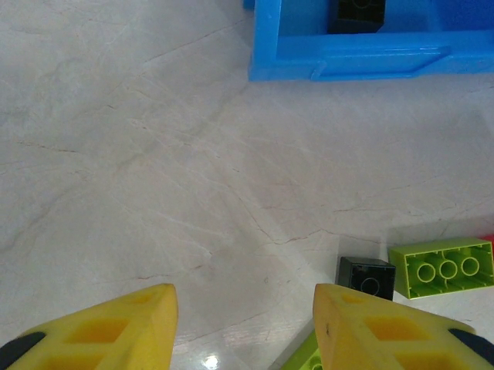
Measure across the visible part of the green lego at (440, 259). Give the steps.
Real span ≈ 3.5 cm
Opposite edges: (438, 241), (446, 292)
Span in pixels = √((446 - 438)² + (292 - 241)²) = 52 px
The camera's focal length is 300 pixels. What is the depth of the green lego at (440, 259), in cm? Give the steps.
Distance from the camera = focal length · real span / span in pixels = 300 · 3.5 / 52 = 20.2 cm
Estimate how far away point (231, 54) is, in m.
0.217
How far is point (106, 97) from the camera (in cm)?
21.2
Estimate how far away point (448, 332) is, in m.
0.062
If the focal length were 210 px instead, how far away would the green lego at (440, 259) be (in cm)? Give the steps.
Distance from the camera = focal length · real span / span in pixels = 210 · 3.5 / 52 = 14.1 cm
